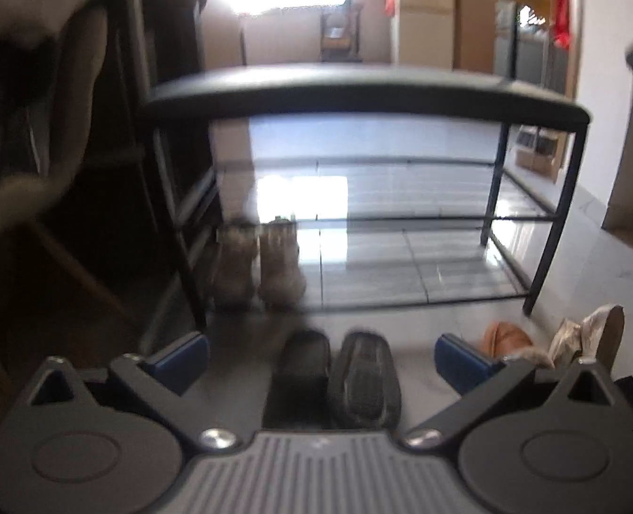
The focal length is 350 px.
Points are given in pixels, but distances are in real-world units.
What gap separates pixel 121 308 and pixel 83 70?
1.507 feet

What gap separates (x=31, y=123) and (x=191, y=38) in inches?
16.11

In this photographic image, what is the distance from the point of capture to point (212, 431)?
0.202 ft

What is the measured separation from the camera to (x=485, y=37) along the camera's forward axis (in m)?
2.11

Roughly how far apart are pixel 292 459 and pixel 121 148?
2.494 ft

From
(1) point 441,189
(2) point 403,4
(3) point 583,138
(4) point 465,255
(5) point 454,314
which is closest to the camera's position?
(3) point 583,138

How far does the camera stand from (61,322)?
0.69 metres

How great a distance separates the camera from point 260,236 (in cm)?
74.1

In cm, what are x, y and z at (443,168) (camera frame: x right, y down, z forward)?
(56.7, -39.6, 146.5)

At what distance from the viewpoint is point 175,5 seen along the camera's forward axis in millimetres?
579

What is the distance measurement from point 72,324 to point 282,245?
0.55 meters

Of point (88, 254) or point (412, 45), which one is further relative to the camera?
point (412, 45)

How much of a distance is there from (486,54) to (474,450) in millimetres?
2996

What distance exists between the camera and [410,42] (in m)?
2.28

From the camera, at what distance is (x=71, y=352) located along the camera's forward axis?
0.61 metres

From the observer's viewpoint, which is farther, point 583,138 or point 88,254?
point 88,254

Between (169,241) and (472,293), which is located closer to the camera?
(169,241)

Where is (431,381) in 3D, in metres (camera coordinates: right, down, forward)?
(0.205, 0.223, 0.575)

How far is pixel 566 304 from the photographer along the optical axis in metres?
0.72

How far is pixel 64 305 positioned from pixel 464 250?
1.08 m

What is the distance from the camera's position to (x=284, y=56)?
8.918ft

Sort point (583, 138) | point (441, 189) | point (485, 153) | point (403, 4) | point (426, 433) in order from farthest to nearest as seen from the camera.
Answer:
point (403, 4) → point (485, 153) → point (441, 189) → point (583, 138) → point (426, 433)

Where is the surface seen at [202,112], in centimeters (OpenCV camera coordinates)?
(-17.4, -22.0, 48.2)
